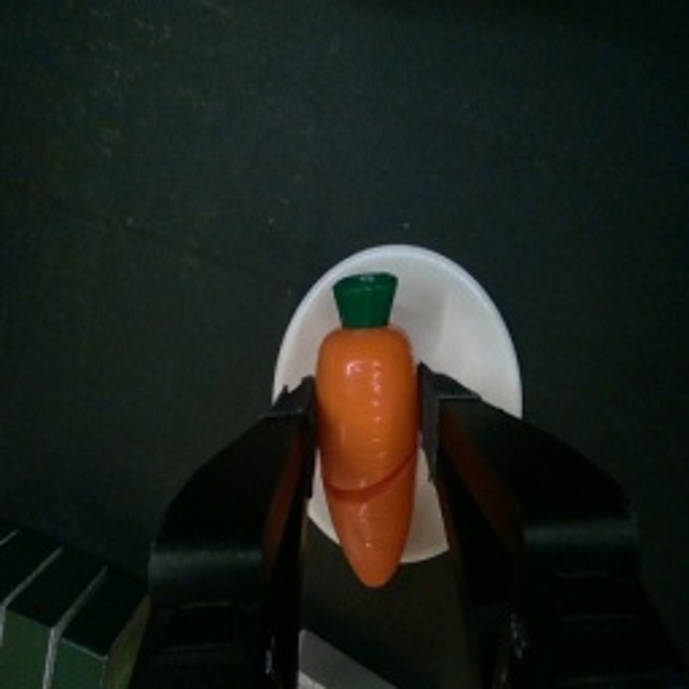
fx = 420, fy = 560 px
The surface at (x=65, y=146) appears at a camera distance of 0.193 meters.
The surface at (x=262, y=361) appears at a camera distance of 0.190 meters.
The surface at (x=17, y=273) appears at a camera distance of 0.204 meters.
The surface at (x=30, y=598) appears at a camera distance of 0.188 meters.
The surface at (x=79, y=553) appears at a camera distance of 0.212 meters.
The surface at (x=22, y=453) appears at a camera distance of 0.215 meters.
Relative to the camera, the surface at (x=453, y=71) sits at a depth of 0.169 meters.
